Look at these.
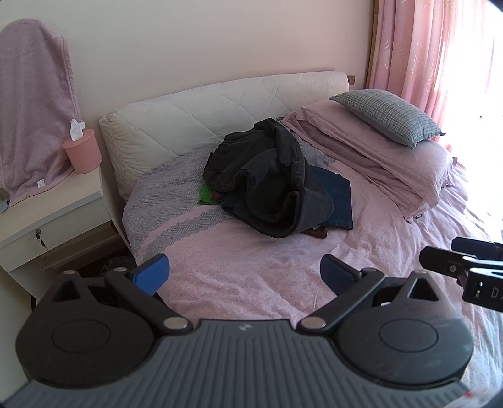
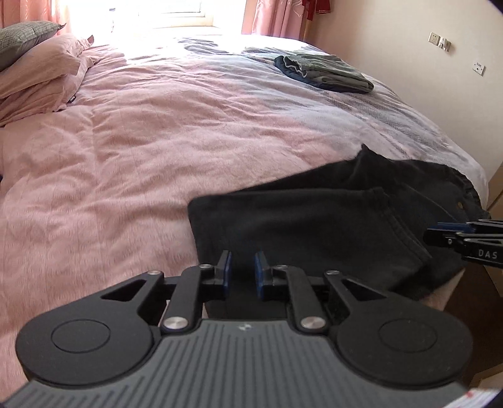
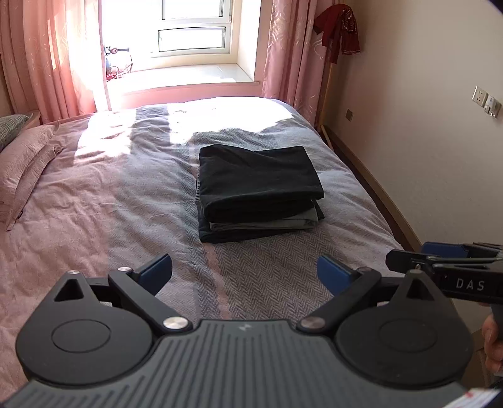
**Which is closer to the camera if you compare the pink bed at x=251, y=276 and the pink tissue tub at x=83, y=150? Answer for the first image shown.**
The pink bed.

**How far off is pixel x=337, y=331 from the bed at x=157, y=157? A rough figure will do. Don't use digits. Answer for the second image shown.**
Three hundred thirty-two millimetres.

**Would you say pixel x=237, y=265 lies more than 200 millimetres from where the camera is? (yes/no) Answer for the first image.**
Yes.

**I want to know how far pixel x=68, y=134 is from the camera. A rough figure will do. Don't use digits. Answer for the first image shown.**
Seven hundred two millimetres.

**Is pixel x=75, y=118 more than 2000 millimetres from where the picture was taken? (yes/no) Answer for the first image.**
No.

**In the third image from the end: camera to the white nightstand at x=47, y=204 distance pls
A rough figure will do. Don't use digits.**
Six hundred nineteen millimetres.

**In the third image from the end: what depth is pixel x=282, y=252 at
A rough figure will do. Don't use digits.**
Six hundred forty-three millimetres.

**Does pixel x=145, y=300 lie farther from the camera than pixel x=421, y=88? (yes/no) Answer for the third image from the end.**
No.

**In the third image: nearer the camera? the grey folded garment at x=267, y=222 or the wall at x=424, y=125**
The grey folded garment.

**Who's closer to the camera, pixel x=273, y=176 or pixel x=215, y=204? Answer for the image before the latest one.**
Pixel x=215, y=204.

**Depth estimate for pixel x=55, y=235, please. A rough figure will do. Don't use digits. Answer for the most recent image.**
Five hundred sixty-four millimetres.

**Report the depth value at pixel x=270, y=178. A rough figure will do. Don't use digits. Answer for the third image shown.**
Five hundred ninety-six millimetres.

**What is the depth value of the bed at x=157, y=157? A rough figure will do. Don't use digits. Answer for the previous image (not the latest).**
Three hundred twenty-nine millimetres.

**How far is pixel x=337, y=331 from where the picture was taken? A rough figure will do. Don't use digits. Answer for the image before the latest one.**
Fifty-six millimetres.

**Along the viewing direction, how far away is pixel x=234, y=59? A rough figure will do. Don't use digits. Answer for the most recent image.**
Two thousand two hundred fifty-eight millimetres.

